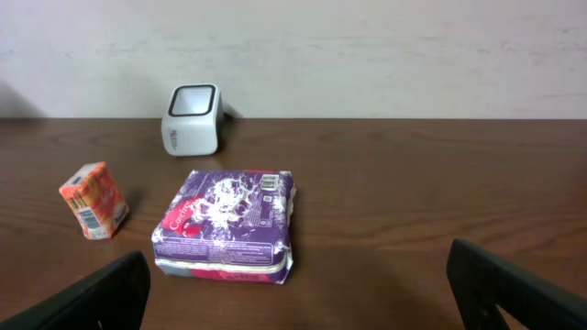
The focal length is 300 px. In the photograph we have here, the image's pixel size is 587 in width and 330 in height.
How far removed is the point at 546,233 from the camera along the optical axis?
319 millimetres

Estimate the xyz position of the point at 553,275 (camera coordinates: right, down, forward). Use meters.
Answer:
(0.245, 0.104, 0.275)

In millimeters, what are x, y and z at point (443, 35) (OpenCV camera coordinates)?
(260, -219, 503)

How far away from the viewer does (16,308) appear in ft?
0.875

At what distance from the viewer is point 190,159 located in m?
0.484

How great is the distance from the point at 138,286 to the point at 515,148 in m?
0.563

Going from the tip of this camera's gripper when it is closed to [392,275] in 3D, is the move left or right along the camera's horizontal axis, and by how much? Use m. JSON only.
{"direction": "right", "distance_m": 0.097}

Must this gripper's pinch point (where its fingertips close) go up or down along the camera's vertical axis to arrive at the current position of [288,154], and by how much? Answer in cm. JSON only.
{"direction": "up", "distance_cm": 5.0}

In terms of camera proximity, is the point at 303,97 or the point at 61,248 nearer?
the point at 61,248

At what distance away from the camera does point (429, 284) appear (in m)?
0.272

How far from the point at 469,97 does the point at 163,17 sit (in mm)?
578

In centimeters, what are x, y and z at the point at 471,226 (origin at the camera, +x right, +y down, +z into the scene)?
(20.3, 7.1, 33.2)

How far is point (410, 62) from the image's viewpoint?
53.0 centimetres

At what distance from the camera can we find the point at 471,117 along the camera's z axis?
1.889 feet

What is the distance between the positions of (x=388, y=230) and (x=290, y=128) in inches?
11.62

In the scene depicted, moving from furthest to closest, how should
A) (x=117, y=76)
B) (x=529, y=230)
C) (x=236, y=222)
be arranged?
(x=117, y=76)
(x=529, y=230)
(x=236, y=222)

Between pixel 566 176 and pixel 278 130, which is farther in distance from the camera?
pixel 278 130

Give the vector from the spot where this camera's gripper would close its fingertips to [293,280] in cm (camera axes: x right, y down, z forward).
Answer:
(0.3, 7.6, 18.7)

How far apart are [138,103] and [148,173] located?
243mm

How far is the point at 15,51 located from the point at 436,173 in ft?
2.632

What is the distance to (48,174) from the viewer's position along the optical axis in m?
0.457

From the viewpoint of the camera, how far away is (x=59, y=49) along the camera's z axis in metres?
0.572

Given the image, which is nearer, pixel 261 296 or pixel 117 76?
pixel 261 296

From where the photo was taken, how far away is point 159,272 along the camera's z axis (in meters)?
0.295

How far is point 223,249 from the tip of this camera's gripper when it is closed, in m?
0.172

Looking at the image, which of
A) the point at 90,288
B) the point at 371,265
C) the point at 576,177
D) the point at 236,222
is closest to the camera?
the point at 90,288

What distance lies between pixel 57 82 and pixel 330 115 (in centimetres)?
56.9
